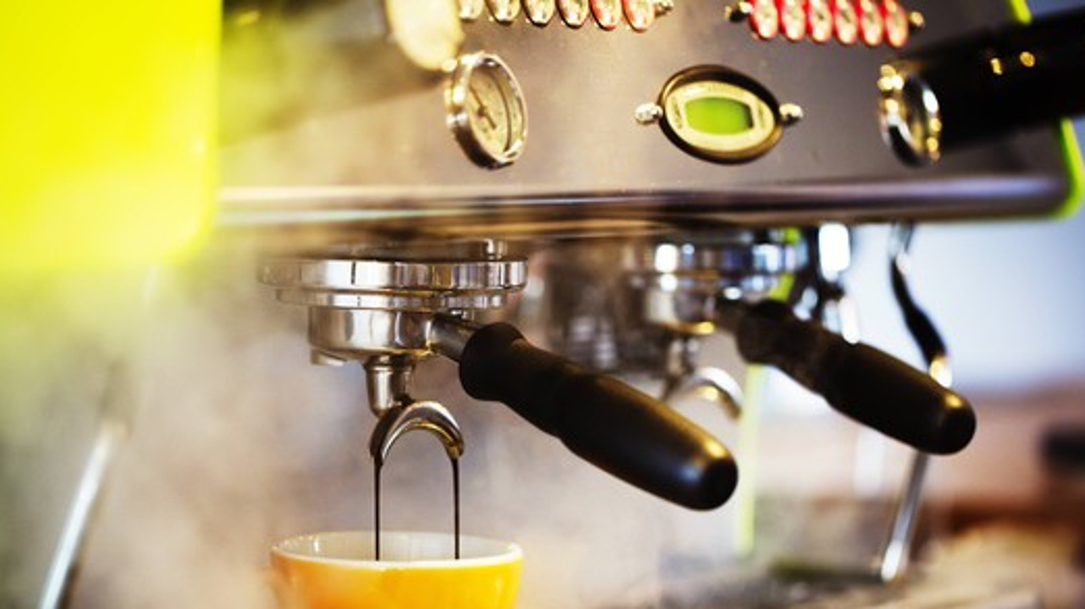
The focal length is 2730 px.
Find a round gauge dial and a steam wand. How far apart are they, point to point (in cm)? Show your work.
Round gauge dial: at (487, 111), depth ≈ 95.4 cm
Steam wand: at (67, 553), depth ≈ 98.6 cm
Difference across the image ≈ 21.8 cm
Depth difference = 98.6 − 95.4 = 3.2 cm
Straight-line distance = √(difference across the image² + depth difference²) = √(21.8² + 3.2²) = 22.0 cm
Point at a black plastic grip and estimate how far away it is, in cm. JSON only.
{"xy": [599, 418], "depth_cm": 91.0}
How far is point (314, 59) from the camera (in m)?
0.896
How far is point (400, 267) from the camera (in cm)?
96.0
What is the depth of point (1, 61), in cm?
90.4
